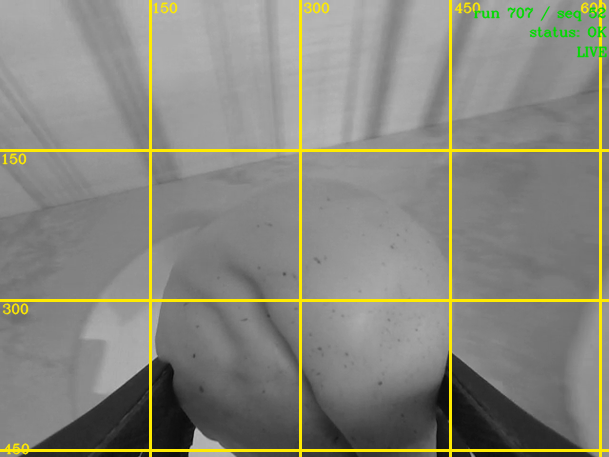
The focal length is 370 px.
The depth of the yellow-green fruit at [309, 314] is 68 mm.
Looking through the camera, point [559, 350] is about 334 mm away.
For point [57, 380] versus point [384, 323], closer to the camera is point [384, 323].
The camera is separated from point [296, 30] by 349 mm.
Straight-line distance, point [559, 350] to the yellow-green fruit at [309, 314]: 367 mm.
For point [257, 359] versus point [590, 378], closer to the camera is point [257, 359].
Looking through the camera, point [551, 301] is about 361 mm away.
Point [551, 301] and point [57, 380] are 463 mm apart.
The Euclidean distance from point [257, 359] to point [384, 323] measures 25 mm.
